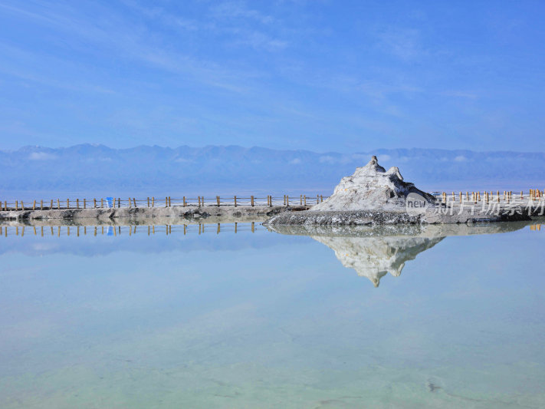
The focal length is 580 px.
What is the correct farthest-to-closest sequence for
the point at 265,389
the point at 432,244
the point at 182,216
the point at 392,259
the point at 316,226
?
the point at 182,216 → the point at 316,226 → the point at 432,244 → the point at 392,259 → the point at 265,389

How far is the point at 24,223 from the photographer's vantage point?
133 feet

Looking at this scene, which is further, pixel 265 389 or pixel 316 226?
pixel 316 226

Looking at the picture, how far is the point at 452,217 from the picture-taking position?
29210 mm

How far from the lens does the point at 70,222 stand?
3998 cm

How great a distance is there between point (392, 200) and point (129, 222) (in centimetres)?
1745

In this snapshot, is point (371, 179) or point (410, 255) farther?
point (371, 179)

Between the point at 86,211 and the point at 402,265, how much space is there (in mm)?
35499

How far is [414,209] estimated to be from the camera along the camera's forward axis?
29934mm

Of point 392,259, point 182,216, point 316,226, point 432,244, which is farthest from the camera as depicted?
point 182,216

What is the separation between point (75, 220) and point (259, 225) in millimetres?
16475

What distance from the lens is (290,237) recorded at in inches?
957

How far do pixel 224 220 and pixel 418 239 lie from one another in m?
19.7

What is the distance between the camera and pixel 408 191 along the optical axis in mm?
33046

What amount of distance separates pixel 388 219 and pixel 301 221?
15.4ft

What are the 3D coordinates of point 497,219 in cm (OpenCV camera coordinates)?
(1169, 76, 3019)

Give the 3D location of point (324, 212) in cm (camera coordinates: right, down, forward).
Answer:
(276, 45, 3078)

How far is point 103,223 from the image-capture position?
3831 centimetres

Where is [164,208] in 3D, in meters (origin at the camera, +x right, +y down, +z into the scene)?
(-8.38, 0.30, 45.01)

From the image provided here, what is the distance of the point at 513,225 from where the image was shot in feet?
92.6

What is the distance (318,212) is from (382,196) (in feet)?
12.1

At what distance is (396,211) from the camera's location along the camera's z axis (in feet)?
96.8

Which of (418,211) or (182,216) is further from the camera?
(182,216)
